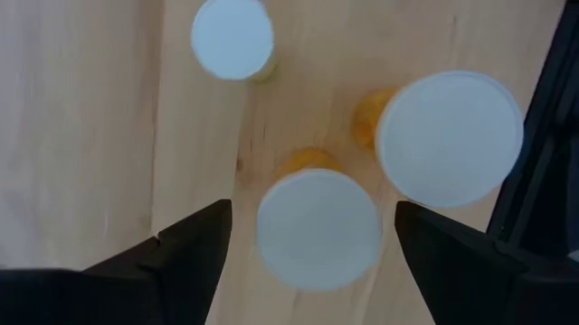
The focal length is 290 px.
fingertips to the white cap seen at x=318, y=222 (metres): 0.007
